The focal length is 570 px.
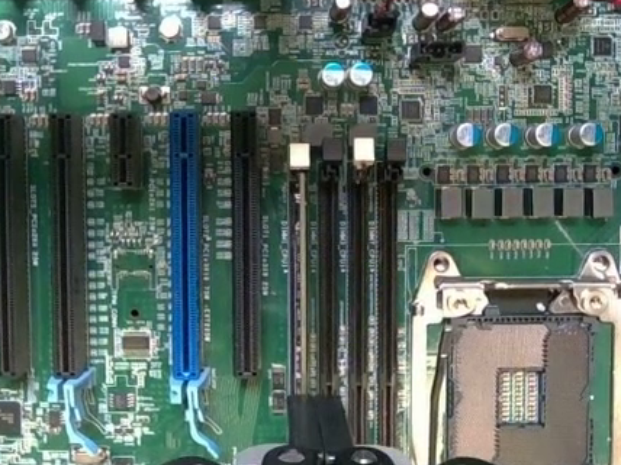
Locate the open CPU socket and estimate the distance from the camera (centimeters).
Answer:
[518, 388], 20.8 centimeters

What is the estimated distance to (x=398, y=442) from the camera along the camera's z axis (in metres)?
0.207

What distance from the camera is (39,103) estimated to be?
19.1 cm

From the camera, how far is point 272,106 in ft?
0.644

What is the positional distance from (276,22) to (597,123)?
114 millimetres

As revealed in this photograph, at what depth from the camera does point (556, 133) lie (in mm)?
196

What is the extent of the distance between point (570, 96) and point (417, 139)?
0.183ft

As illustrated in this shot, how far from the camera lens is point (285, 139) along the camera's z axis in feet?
0.647

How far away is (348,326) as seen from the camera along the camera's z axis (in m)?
0.203

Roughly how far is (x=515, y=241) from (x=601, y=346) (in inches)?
1.92

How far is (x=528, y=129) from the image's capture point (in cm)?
20.1

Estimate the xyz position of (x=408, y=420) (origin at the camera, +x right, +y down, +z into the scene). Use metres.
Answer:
(0.034, 0.066, 0.207)

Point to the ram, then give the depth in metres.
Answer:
(301, 280), 0.198 metres

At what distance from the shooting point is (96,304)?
0.651 feet

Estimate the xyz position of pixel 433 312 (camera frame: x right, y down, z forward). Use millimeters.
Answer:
(42, 28, 204)

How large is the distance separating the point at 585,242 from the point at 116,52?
0.177m
